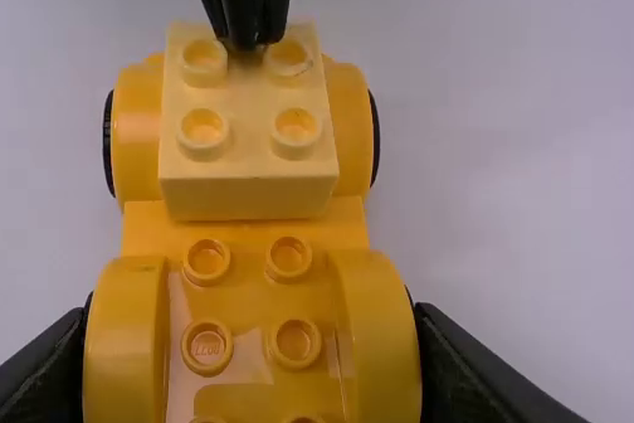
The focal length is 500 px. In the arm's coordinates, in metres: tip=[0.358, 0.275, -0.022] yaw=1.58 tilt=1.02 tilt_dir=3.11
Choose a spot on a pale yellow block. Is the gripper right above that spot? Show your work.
Pale yellow block: at (249, 130)
Spot straight below the gripper: (254, 335)
Gap right in the image ≈ -0.002 m
Gap up in the image ≈ 0.030 m
Image right, in the arm's axes = (cos(yaw), sin(yaw)) = (cos(1.58), sin(1.58)) = (-0.009, 1.000)
Image up, in the arm's axes = (-sin(yaw), cos(yaw)) = (-1.000, -0.009)
Move = gap right · image right + gap up · image up = -0.002 · (-0.009, 1.000) + 0.030 · (-1.000, -0.009) = (-0.030, -0.002) m
New position = tip + move = (0.358, 0.275) + (-0.030, -0.002) = (0.328, 0.273) m
Distance to move = √((-0.030)² + (-0.002)²) = 0.030 m
Lined up (within 0.02 m)? 0.030 ≥ 0.02, so no
